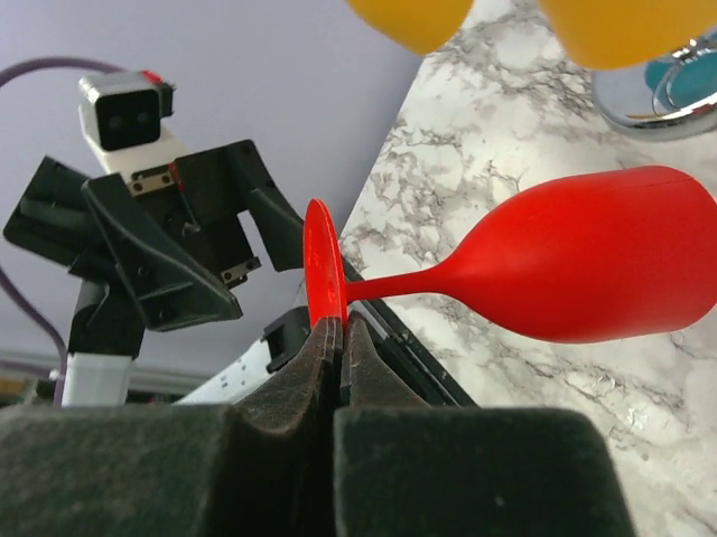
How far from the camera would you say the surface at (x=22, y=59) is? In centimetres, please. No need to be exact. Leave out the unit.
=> 52
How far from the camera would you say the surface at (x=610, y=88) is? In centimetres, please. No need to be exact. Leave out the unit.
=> 39
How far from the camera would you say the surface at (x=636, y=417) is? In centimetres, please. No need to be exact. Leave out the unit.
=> 31
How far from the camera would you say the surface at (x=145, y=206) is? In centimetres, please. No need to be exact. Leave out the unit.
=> 28
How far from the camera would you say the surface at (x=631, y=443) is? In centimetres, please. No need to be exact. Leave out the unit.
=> 31
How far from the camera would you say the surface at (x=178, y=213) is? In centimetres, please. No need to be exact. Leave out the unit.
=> 30
